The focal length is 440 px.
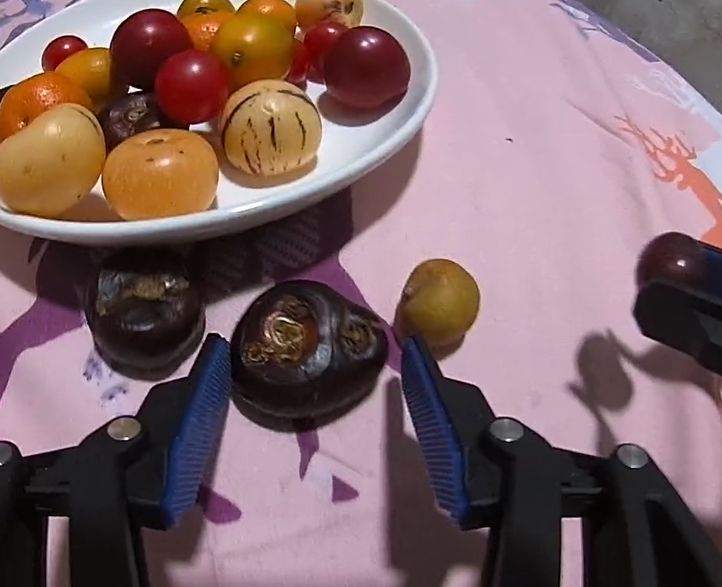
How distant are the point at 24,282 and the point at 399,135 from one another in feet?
0.512

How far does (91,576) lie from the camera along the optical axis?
44 millimetres

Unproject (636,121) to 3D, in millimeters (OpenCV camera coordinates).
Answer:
(211, -119, 266)

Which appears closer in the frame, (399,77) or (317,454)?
(317,454)

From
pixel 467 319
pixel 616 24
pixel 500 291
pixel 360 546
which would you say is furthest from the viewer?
pixel 616 24

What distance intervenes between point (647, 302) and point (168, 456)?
12.5cm

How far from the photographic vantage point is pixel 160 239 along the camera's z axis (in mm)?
122

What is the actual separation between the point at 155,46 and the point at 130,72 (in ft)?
0.054

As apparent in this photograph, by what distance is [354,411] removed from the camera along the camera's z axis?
13.6 cm

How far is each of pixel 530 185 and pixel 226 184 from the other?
0.143m

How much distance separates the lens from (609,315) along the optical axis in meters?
0.165

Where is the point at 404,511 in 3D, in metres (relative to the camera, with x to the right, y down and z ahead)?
(0.014, 0.065, 0.120)

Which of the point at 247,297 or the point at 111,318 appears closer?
the point at 111,318

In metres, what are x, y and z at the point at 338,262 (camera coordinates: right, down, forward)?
(-0.008, -0.011, 0.163)

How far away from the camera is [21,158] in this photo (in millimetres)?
102

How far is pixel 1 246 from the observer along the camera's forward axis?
14.1cm

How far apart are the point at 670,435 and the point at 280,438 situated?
145 millimetres

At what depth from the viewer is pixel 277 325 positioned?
120 millimetres

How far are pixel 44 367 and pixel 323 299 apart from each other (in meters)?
0.100

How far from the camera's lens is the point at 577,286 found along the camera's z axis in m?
0.172

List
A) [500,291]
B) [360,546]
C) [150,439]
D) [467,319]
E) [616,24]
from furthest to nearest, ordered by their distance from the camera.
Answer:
1. [616,24]
2. [500,291]
3. [467,319]
4. [360,546]
5. [150,439]

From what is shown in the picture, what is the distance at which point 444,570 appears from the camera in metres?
0.111

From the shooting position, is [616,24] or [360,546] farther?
[616,24]
